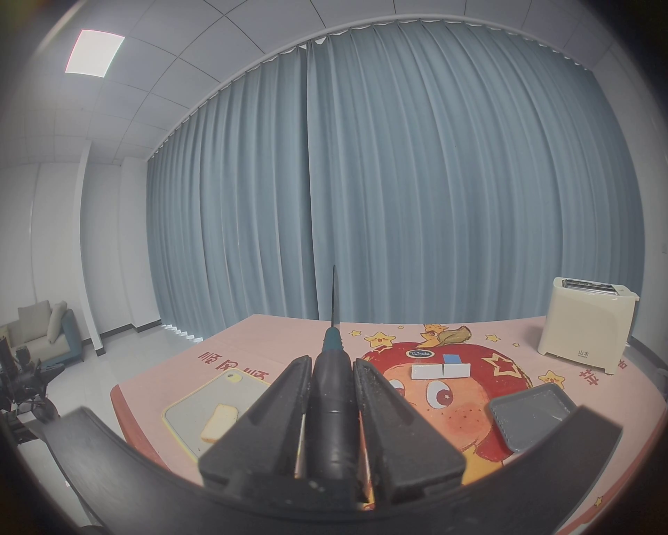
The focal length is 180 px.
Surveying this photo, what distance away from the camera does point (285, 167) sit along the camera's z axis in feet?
3.630

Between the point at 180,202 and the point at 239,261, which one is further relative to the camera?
the point at 180,202

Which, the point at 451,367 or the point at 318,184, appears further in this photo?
the point at 318,184

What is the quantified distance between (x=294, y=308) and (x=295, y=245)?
17.45 inches

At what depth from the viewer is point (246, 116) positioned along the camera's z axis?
1.179 m

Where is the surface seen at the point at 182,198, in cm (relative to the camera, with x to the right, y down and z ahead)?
(-167.9, -77.2, 156.3)

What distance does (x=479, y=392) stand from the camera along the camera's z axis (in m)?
0.222

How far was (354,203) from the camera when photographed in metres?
1.034

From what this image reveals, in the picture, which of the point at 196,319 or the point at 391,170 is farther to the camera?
the point at 196,319

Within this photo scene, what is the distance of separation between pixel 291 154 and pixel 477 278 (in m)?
1.389

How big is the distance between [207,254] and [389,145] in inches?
68.85

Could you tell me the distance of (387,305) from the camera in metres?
1.039

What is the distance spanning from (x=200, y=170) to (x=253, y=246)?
42.37 inches

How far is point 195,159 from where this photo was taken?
1440 mm

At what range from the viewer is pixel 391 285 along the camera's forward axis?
102.2cm

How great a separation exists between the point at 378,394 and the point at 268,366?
40.0 centimetres

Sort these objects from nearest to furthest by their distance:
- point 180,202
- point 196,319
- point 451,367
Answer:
1. point 451,367
2. point 180,202
3. point 196,319

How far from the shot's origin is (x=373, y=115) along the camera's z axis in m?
0.886

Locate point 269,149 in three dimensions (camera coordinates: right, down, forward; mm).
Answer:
(-471, -859, 1134)

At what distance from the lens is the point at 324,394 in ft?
0.223

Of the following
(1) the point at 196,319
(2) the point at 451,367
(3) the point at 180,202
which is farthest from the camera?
(1) the point at 196,319

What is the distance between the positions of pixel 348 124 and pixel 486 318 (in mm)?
1464

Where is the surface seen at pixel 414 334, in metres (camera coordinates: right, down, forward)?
(0.228, 0.189, 0.467)
